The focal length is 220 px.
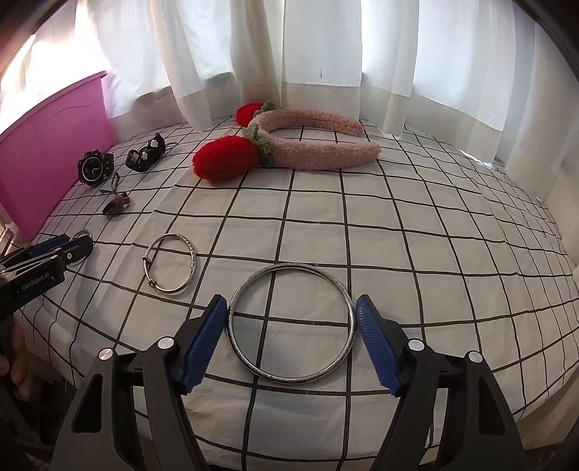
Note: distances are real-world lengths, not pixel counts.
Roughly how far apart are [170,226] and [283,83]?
255 mm

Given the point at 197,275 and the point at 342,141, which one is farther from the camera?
the point at 342,141

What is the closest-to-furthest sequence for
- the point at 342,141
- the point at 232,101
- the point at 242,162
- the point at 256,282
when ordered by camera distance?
the point at 256,282 → the point at 242,162 → the point at 342,141 → the point at 232,101

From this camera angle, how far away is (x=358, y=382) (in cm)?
9.5

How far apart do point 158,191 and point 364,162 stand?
224 mm

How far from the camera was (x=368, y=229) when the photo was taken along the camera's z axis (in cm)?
16.2

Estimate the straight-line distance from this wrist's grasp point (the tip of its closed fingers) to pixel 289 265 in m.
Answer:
0.03

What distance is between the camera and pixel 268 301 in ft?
0.42

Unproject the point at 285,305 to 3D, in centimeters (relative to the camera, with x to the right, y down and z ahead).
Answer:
(-0.3, 3.3, 12.6)

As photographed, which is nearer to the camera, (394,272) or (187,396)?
(187,396)

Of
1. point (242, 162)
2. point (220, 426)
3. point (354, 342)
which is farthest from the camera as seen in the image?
point (242, 162)

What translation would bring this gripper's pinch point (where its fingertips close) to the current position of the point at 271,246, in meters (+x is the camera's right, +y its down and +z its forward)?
(-0.014, -0.038, 0.025)

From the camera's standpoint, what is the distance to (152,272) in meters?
0.14

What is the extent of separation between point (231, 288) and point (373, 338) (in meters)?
0.09

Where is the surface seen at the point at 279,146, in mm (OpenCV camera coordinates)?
(-11, -97, 201)

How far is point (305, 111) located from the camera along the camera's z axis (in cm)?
28.0

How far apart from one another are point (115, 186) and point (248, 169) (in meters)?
0.19

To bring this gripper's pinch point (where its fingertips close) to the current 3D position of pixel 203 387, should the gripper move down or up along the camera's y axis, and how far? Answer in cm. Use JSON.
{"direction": "down", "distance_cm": 3.6}

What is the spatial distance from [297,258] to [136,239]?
13.7cm

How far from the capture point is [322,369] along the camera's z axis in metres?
0.10

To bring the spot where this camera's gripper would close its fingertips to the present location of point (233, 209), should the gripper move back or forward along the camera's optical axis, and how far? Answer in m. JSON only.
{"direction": "forward", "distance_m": 0.050}

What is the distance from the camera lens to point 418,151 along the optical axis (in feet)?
0.85

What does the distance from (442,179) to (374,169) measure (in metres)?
0.09

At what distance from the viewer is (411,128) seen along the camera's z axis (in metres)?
0.32

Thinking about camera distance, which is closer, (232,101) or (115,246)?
(115,246)

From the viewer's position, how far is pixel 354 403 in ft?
0.29

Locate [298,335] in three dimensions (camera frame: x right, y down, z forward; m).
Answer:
(0.004, 0.047, 0.114)
